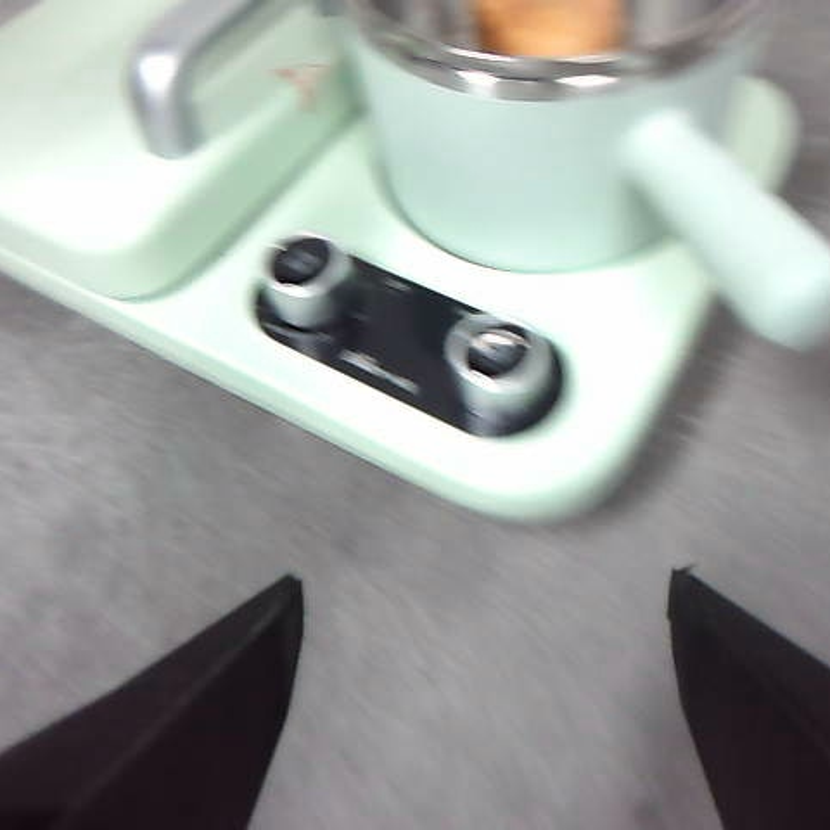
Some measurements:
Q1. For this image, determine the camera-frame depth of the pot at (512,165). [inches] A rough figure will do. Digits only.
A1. 11

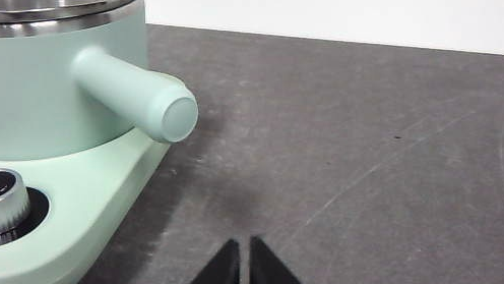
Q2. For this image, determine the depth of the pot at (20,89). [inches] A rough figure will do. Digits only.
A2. 11

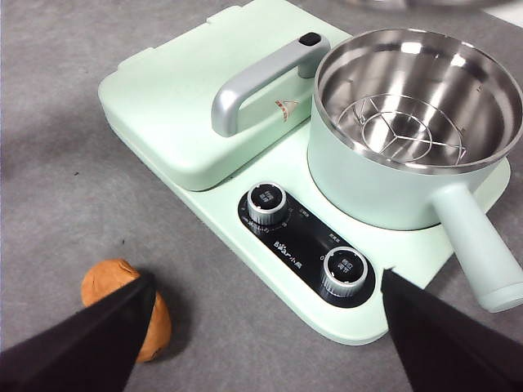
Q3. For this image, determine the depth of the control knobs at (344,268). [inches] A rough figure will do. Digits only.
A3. 11

